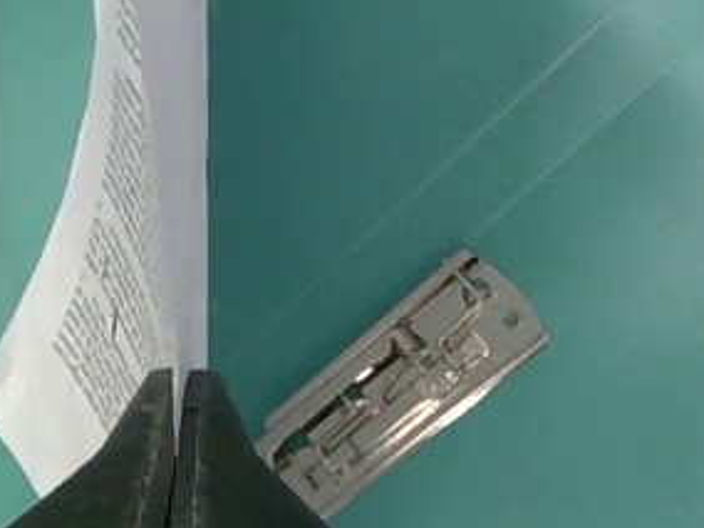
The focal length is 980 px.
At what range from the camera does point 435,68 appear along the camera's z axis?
285 mm

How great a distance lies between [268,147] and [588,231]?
9.7cm

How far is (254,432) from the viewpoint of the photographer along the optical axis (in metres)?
0.302

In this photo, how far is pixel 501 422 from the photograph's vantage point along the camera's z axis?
27.9cm

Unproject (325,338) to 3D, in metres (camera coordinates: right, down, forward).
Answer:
(-0.008, 0.022, 0.295)

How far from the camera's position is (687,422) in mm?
265

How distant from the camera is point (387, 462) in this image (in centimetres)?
28.6

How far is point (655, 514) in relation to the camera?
0.268 metres

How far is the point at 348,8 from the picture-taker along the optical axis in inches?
11.53

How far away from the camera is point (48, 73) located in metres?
0.325

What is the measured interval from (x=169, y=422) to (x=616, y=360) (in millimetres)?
180

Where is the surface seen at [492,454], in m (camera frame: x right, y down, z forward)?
(0.038, 0.054, 0.280)

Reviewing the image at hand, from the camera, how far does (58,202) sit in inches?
12.72

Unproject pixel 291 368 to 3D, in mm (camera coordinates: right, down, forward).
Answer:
(-19, 32, 298)

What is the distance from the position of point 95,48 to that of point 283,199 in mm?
85

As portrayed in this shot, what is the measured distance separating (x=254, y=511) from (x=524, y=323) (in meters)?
0.197

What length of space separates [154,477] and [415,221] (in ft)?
0.643

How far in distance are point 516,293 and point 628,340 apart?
1.23 inches
